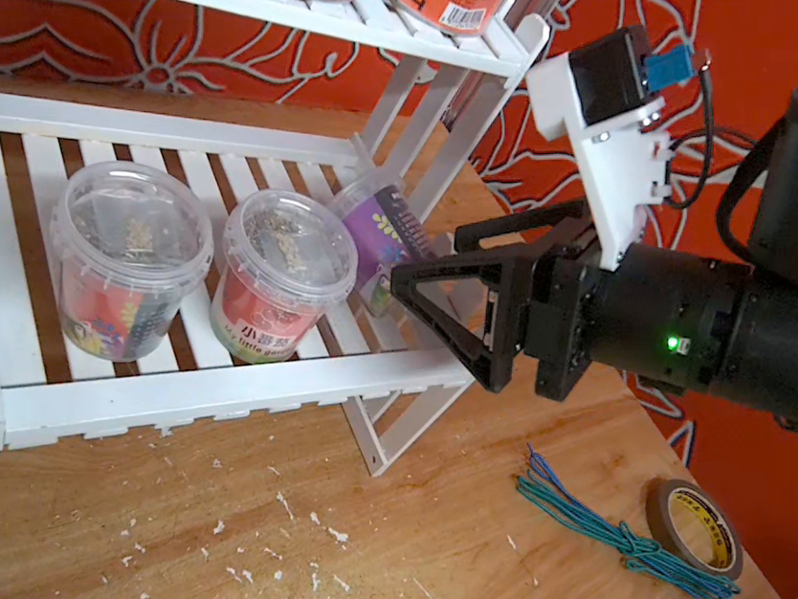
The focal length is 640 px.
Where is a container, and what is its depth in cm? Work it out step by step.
Position in the image: (287, 275)
Opposite edges: (224, 269), (350, 289)
Size in pixels = √((350 − 224)² + (289 − 269)²) = 128 px
Physical size ≈ 6.3 cm
Distance from the camera = focal length × physical size ÷ size in pixels = 640 × 6.3 ÷ 128 = 31.5 cm
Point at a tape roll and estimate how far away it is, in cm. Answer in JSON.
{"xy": [676, 494], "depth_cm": 65.0}
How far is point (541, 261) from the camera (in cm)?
29.4
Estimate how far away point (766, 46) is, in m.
0.661
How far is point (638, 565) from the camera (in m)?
0.583
